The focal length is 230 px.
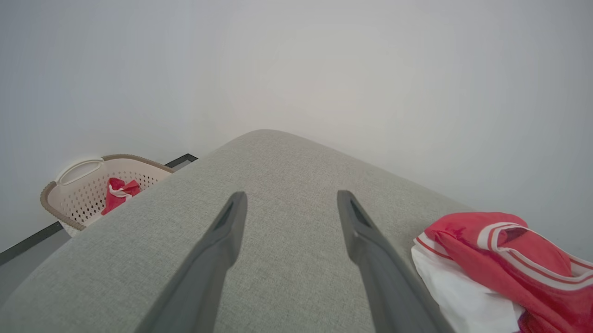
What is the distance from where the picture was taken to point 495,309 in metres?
0.22

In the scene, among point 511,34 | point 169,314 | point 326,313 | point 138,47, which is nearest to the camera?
point 169,314

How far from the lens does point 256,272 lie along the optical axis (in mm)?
230

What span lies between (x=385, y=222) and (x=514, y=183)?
0.47 metres

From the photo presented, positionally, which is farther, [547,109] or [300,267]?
[547,109]

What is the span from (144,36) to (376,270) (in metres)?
0.75

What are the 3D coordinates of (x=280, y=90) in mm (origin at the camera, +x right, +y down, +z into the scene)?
(-44, -193, 635)

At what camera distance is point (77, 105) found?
1.626ft

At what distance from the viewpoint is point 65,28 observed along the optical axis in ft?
1.37

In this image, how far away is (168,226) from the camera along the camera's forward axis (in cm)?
25.6

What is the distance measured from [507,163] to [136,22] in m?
0.96

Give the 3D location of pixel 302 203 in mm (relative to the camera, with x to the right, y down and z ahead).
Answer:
(10, 61, 321)

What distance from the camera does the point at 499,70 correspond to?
0.45 metres

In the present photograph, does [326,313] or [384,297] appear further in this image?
[326,313]

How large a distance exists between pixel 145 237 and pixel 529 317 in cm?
40.5

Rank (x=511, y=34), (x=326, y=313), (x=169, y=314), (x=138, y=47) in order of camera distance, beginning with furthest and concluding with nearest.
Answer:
(x=138, y=47) → (x=511, y=34) → (x=326, y=313) → (x=169, y=314)

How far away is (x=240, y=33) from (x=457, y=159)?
2.111 feet

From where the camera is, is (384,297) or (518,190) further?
(518,190)

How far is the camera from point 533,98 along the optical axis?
453 mm

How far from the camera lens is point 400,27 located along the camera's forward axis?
475 millimetres

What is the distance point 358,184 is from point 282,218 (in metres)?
0.16

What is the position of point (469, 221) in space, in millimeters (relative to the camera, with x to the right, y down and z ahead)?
(199, 71, 256)

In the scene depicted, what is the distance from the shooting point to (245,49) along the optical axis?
2.032 feet
